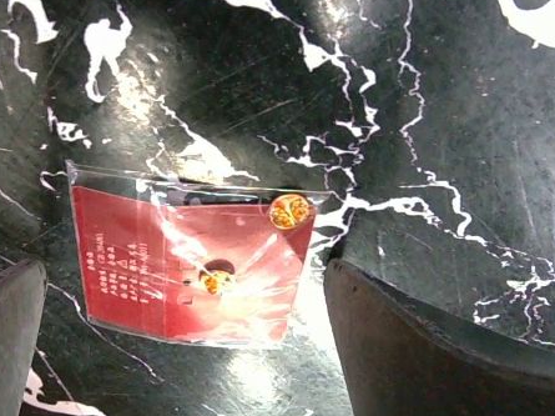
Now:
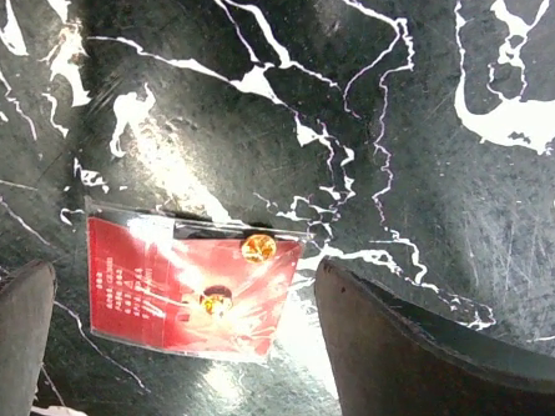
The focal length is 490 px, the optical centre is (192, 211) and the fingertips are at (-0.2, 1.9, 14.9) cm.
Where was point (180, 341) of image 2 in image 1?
[184, 328]
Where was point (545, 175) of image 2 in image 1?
out of view
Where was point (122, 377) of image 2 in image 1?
[131, 366]
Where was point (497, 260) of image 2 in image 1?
out of view
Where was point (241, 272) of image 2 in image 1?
[248, 242]
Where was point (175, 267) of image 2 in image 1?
[172, 240]
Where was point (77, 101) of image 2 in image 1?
[43, 36]
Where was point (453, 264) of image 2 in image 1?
[503, 209]
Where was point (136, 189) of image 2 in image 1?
[122, 141]
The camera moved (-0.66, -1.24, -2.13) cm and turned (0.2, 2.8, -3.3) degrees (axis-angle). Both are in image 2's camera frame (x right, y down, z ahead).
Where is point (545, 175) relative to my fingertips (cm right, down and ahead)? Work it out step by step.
Same point in image 1: out of view, so can't triangulate
Depth by eye ≈ 13.4 cm
Right of the camera = (x - centre x) × depth / focal length = (545 - 192) × 13.4 / 490 = 9.7 cm
Down from the camera = (y - centre y) × depth / focal length = (175 - 211) × 13.4 / 490 = -1.0 cm
Offset = (right, down, depth) - fingertips = (9.7, -1.0, 13.4) - (-0.2, 1.9, 14.9) = (9.9, -2.9, -1.5) cm
Would closing now pinch that exact spot? no
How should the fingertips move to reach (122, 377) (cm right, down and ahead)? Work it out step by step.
Same point in image 1: (131, 366)
Lens distortion: small
With the camera's turn undone = (131, 366) rotated by (-0.2, -2.8, 3.3) degrees = (97, 365)
Parallax in x = 97 - 122 = -25 px
Pixels from centre = 97 - 192 = -95 px
Depth = (focal length × move right - pixels from centre × move ahead) / parallax = (490 × (-0.66) - (-95) × (-2.13)) / (-25) = (-323.4 - 202.35) / (-25) = -525.75 / (-25) = 21.0 cm
Right of the camera = (x - centre x) × depth / focal length = (122 - 192) × 21.0 / 490 = -3.0 cm
Down from the camera = (y - centre y) × depth / focal length = (377 - 211) × 21.0 / 490 = 7.1 cm
Offset = (right, down, depth) - fingertips = (-3.0, 7.1, 21.0) - (-0.2, 1.9, 14.9) = (-2.8, 5.2, 6.1) cm
Would closing now pinch that exact spot? no
